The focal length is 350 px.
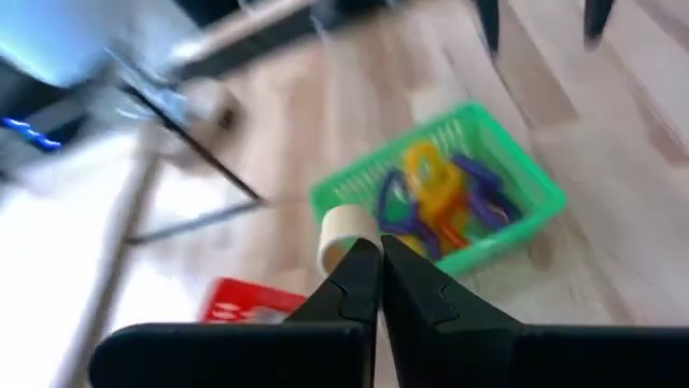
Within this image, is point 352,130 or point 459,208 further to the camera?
point 352,130

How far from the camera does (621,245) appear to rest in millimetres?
227

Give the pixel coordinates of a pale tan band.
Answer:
(345, 231)

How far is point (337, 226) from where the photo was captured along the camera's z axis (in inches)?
4.23

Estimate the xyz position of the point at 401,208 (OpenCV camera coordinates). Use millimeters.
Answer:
(43, 10, 281)

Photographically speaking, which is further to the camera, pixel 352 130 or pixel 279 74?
pixel 279 74

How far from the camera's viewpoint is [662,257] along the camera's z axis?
0.215 m

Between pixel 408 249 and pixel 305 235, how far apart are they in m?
0.258

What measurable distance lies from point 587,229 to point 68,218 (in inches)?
28.28

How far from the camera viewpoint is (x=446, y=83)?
1.202ft

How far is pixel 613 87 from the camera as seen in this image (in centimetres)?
28.4

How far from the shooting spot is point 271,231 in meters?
0.367

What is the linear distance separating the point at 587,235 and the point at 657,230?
3.8 centimetres

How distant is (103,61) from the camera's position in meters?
0.390

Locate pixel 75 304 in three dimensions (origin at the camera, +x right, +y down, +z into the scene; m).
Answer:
(-0.352, 0.140, 0.447)

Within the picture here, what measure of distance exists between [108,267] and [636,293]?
553 mm

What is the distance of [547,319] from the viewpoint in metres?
0.224

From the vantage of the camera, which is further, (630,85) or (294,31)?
(294,31)
